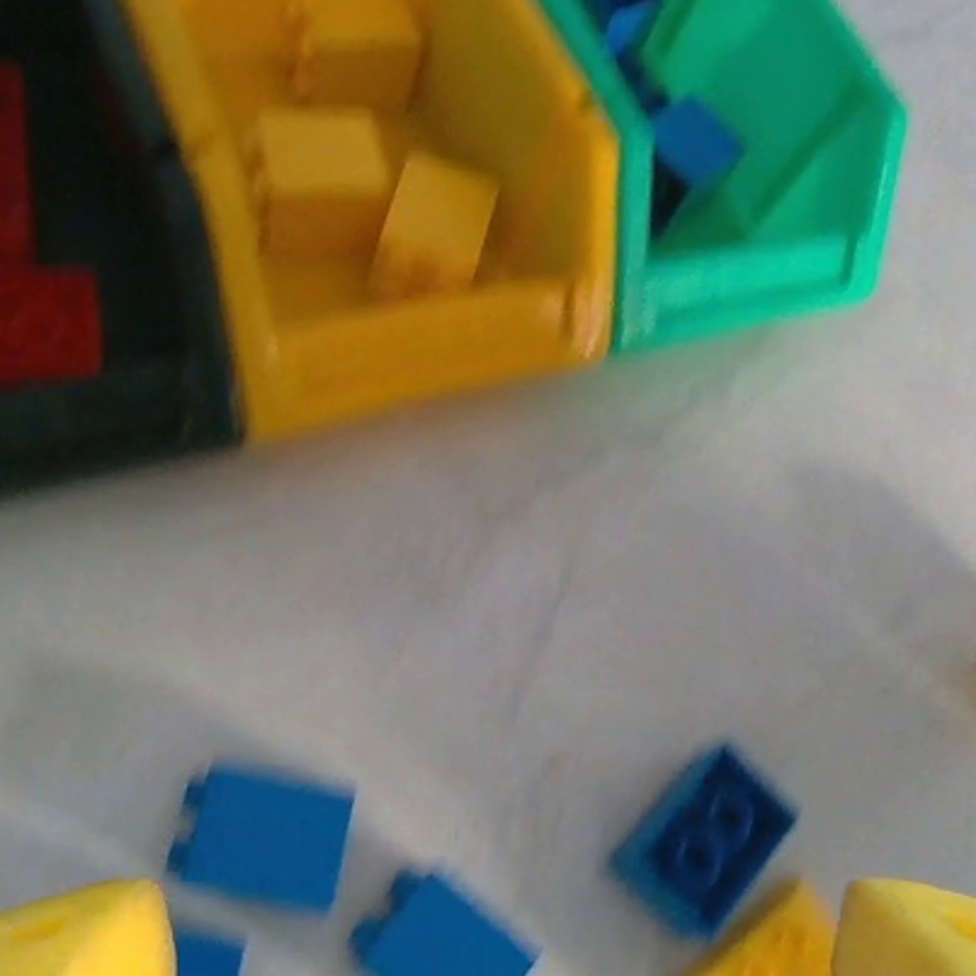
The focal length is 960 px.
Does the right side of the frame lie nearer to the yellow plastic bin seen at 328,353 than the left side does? no
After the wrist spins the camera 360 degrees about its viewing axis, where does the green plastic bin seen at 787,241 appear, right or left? right
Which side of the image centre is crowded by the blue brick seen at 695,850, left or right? right
